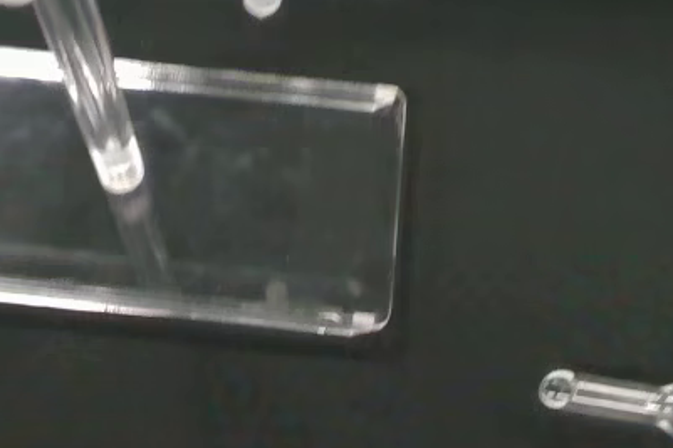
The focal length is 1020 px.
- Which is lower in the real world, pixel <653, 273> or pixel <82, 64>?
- pixel <653, 273>
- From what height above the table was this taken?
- 33.3cm
